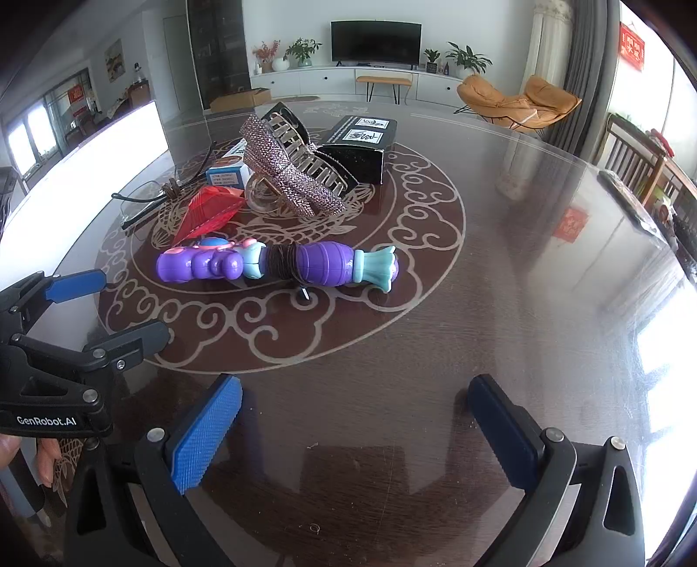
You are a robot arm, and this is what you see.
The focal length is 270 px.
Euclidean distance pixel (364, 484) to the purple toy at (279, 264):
11cm
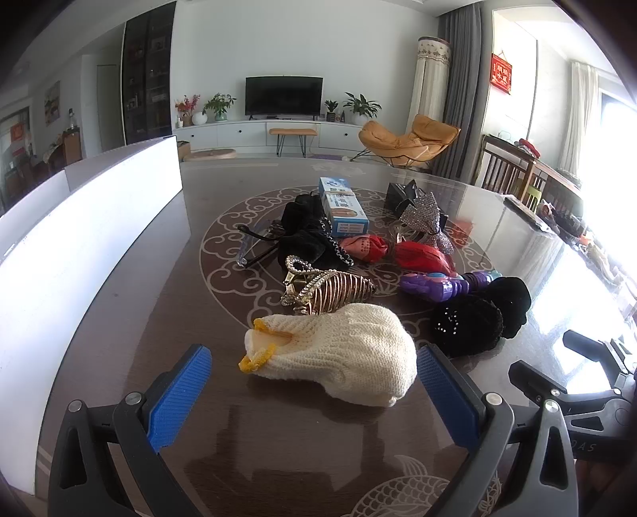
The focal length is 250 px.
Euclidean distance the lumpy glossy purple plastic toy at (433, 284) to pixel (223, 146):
299cm
